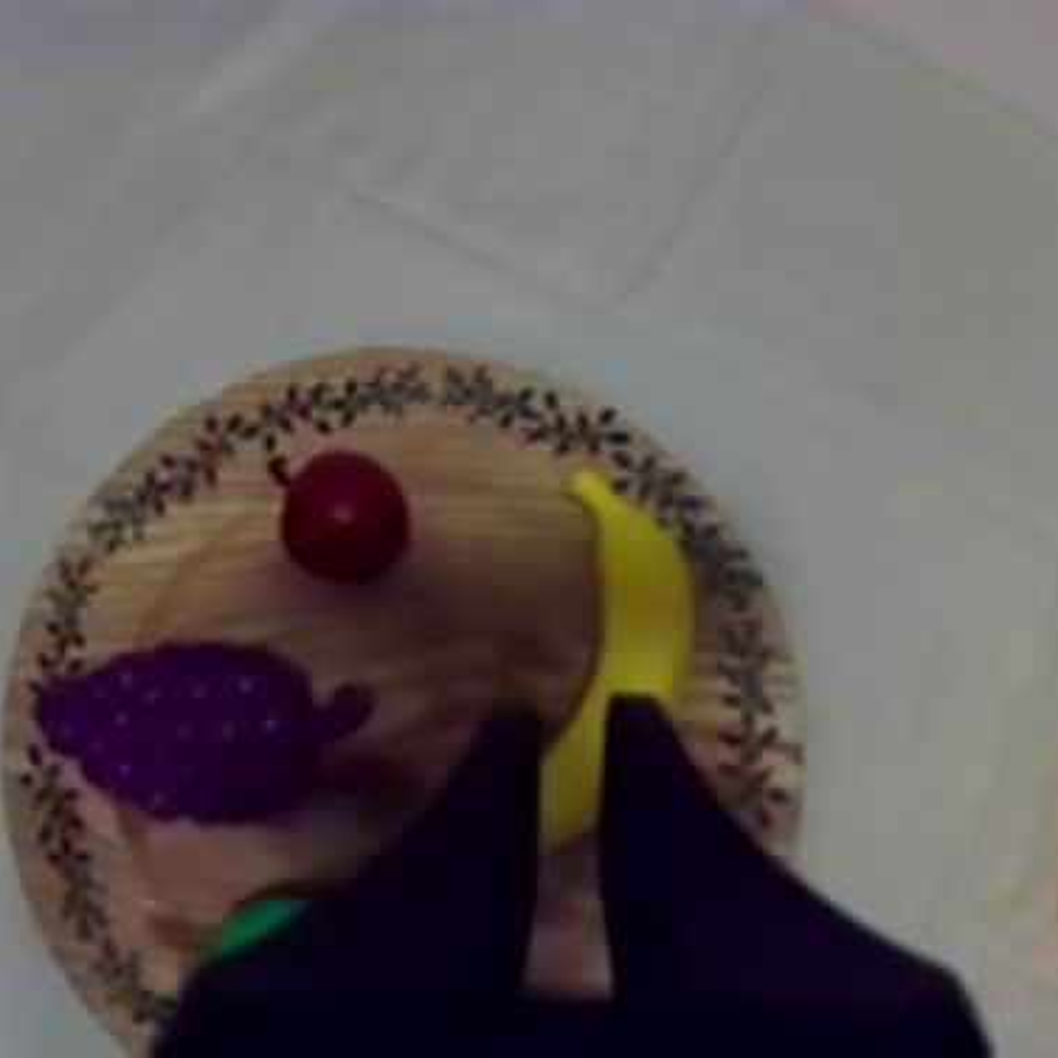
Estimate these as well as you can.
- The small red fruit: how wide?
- 45 mm.
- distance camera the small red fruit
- 371 mm.
